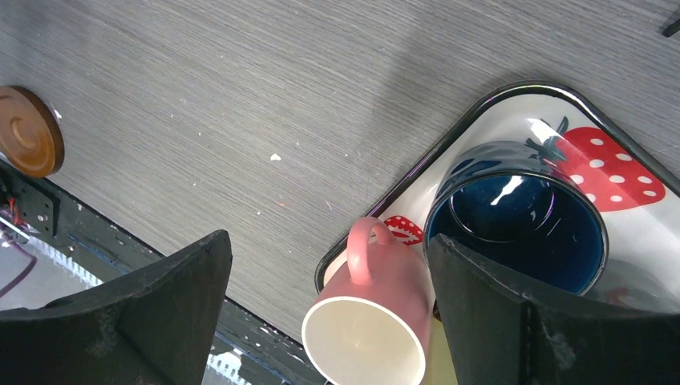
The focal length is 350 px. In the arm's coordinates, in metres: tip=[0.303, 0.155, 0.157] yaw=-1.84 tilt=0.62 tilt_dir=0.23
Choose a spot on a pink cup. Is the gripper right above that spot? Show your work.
Pink cup: pixel (366, 318)
Spot straight below the gripper: (390, 161)
Error right in the picture ≈ 0.003 m
Error up in the picture ≈ -0.087 m
Picture right, in the arm's axes = (cos(yaw), sin(yaw)) = (cos(-1.84), sin(-1.84)) = (-0.266, -0.964)
Picture up, in the arm's axes = (-sin(yaw), cos(yaw)) = (0.964, -0.266)
Move = error right × picture right + error up × picture up = 0.003 × (-0.266, -0.964) + (-0.087) × (0.964, -0.266) = (-0.085, 0.020) m
Target = tip + move = (0.303, 0.155) + (-0.085, 0.020) = (0.218, 0.175) m
Distance to move = √((-0.085)² + 0.020²) = 0.087 m
Lined up (within 0.02 m)? 0.087 ≥ 0.02, so no
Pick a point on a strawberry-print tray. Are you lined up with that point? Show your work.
Strawberry-print tray: pixel (536, 114)
Spot straight below the gripper: (390, 161)
Error right in the picture ≈ 0.097 m
Error up in the picture ≈ 0.042 m
Picture right, in the arm's axes = (cos(yaw), sin(yaw)) = (cos(-1.84), sin(-1.84)) = (-0.266, -0.964)
Picture up, in the arm's axes = (-sin(yaw), cos(yaw)) = (0.964, -0.266)
Move = error right × picture right + error up × picture up = 0.097 × (-0.266, -0.964) + 0.042 × (0.964, -0.266) = (0.015, -0.105) m
Target = tip + move = (0.303, 0.155) + (0.015, -0.105) = (0.318, 0.050) m
Distance to move = √(0.015² + (-0.105)²) = 0.106 m
Lined up (within 0.02 m)? 0.106 ≥ 0.02, so no
